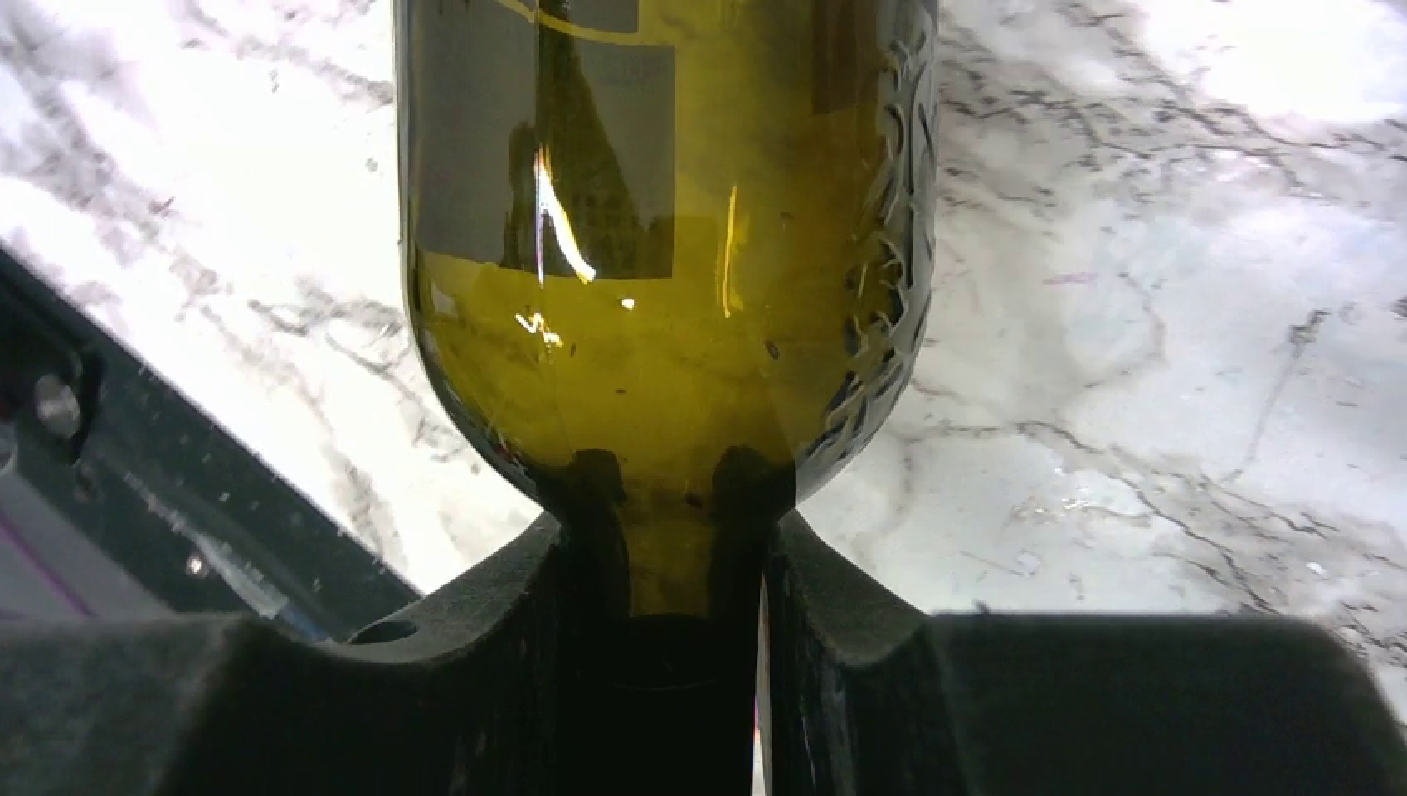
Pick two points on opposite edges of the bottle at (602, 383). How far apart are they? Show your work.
True size: about 5.9 cm
Endpoints: (432, 383), (905, 383)
Size in pixels = 905 - 432 = 473 px
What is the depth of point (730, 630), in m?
0.100
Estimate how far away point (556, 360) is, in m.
0.078
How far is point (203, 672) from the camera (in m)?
0.036
